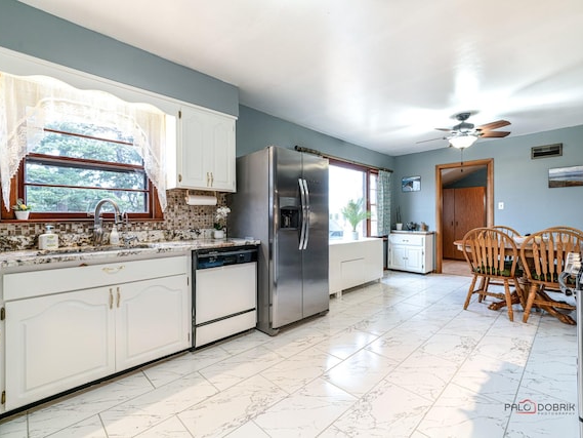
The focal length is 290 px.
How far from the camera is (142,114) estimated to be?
255cm

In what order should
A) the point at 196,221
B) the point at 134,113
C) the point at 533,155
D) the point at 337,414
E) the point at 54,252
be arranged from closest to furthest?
1. the point at 337,414
2. the point at 54,252
3. the point at 134,113
4. the point at 196,221
5. the point at 533,155

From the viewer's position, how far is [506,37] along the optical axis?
214 cm

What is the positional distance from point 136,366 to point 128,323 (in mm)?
341

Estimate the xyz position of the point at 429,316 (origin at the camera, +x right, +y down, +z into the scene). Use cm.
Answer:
(154, 109, 321)

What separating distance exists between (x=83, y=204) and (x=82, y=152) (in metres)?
0.43

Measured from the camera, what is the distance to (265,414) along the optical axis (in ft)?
5.41

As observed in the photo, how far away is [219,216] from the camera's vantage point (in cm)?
308

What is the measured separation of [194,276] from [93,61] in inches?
68.9

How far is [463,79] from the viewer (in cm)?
280

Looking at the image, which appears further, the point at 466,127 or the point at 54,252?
the point at 466,127

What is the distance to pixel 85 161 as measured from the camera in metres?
2.40

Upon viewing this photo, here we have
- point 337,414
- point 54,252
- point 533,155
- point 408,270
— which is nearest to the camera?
point 337,414

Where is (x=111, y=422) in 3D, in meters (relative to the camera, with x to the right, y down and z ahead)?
(-0.99, 1.11, 1.61)

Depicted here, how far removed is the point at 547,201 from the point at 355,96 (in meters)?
3.70

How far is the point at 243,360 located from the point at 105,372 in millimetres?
925

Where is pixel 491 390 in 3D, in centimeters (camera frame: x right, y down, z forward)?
(129, 110, 184)

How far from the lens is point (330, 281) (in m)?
3.91

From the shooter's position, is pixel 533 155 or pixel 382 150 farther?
pixel 382 150

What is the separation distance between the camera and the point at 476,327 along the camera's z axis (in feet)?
9.41

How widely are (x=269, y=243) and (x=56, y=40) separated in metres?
2.13

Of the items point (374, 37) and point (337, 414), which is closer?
point (337, 414)

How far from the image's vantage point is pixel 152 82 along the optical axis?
2.43 metres
